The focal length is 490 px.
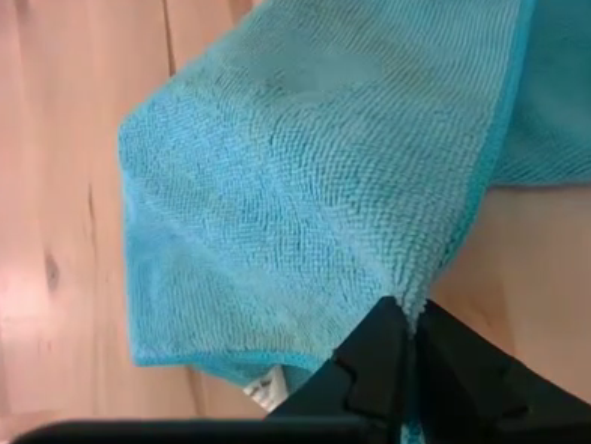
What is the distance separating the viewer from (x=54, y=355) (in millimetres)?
258

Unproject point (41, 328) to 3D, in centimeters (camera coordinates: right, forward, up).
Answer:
(-12.6, 26.2, -5.4)

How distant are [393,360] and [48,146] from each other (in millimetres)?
245

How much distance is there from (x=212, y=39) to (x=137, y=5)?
47 mm

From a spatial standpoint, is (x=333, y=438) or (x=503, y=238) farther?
(x=503, y=238)

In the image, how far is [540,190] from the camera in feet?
0.59

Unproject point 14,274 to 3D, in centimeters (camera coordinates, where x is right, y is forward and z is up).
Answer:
(-14.2, 26.9, -2.7)

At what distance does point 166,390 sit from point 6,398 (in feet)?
0.30

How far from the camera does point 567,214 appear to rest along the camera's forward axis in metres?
0.18

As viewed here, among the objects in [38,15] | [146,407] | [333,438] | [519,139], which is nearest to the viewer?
[333,438]

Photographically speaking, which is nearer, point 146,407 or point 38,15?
point 146,407

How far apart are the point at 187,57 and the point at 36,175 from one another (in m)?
0.10

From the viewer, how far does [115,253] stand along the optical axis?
9.80 inches

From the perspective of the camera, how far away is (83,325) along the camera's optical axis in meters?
0.25

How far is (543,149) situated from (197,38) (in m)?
0.16

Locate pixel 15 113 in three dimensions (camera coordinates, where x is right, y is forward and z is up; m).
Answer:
(-0.143, 0.275, 0.056)

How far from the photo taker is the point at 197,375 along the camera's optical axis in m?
0.23

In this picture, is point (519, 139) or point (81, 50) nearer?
point (519, 139)

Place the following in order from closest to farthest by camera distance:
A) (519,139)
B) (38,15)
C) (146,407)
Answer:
(519,139) < (146,407) < (38,15)

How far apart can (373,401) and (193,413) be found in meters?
0.19

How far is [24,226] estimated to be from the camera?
0.881 feet

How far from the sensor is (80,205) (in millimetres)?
257

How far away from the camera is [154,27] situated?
24.8 cm
